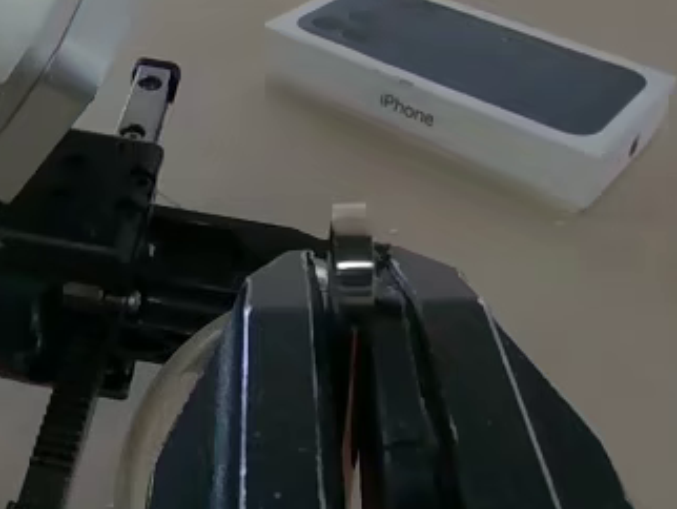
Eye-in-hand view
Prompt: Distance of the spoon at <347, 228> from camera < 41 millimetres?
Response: No

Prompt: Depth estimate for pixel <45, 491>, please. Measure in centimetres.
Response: 16.9 centimetres

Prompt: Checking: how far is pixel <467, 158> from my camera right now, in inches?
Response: 15.0 inches

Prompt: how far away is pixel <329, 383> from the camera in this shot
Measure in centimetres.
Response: 7.2 centimetres

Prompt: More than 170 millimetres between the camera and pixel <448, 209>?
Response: Yes

